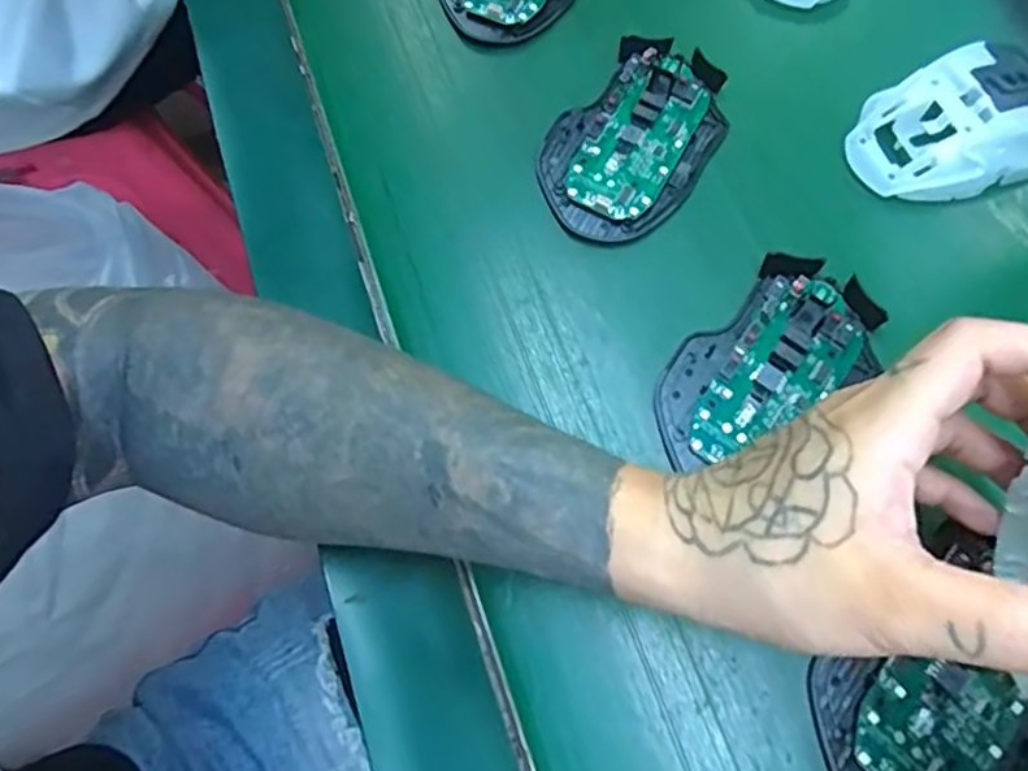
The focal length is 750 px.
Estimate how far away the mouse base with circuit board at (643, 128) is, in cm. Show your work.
Opposite edges: (705, 58), (564, 232)
Real size ≈ 11.3 cm
Size in pixels = √((705 - 564)² + (232 - 58)²) = 224 px
Depth = focal length · real size / size in pixels = 750 · 11.3 / 224 = 37.8 cm
